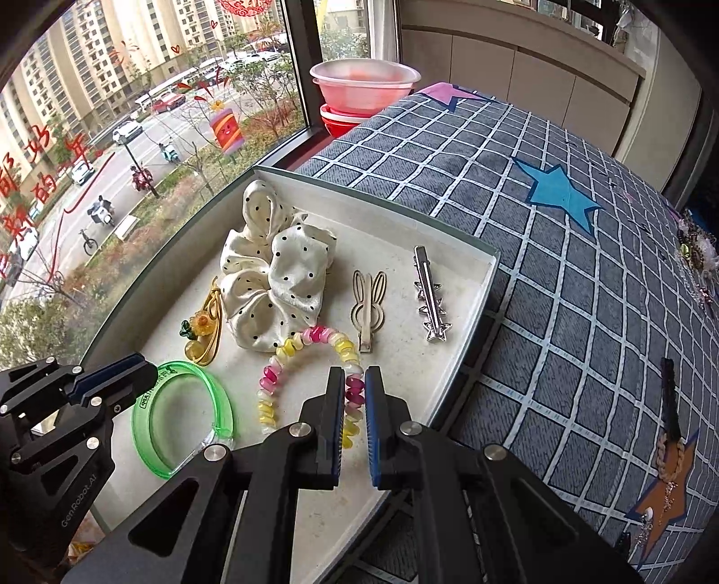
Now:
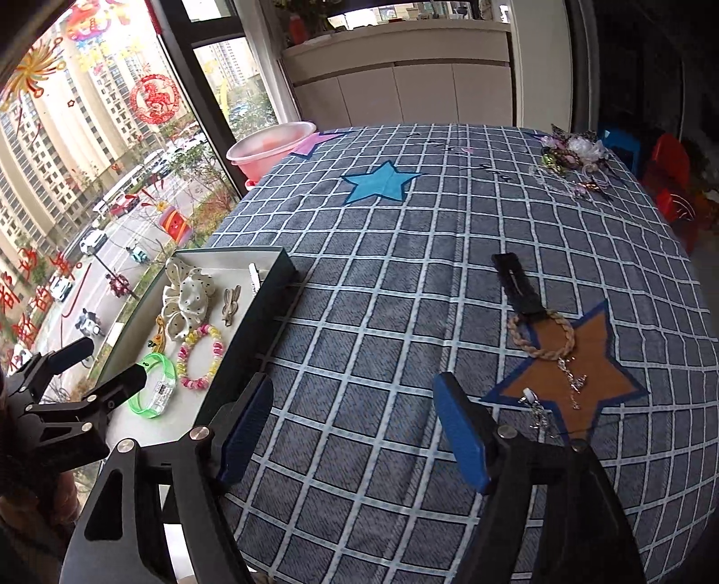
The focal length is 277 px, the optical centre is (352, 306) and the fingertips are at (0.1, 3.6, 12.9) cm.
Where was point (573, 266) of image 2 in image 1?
[693, 388]
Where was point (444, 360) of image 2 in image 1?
[619, 474]
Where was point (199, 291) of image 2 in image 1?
[315, 263]
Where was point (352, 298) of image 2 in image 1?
[563, 371]
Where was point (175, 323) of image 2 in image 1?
[254, 314]
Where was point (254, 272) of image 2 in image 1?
[423, 264]
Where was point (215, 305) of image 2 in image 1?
[334, 295]
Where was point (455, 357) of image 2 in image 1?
[627, 472]
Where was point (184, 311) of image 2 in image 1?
[280, 296]
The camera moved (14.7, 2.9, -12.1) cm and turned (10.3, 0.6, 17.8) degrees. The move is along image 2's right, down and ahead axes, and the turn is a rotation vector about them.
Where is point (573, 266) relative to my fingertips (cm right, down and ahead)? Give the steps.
In image 1: (693, 388)
Lens distortion: too large to triangulate
Depth by eye ≈ 21.3 cm
Right of the camera ≈ 22.6 cm
Down from the camera ≈ -4.1 cm
From the fingertips = (right, down, depth) − fingertips = (22.6, -4.1, 21.3) − (0.1, 3.6, 12.9) = (22.5, -7.7, 8.4) cm
Would closing now pinch that exact spot? no
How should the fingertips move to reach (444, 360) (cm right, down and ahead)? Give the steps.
In image 1: (619, 474)
Lens distortion: too large to triangulate
Depth by eye ≈ 19.9 cm
Right of the camera ≈ 7.0 cm
Down from the camera ≈ 4.0 cm
From the fingertips = (right, down, depth) − fingertips = (7.0, 4.0, 19.9) − (0.1, 3.6, 12.9) = (6.9, 0.4, 7.0) cm
Would closing now pinch that exact spot? no
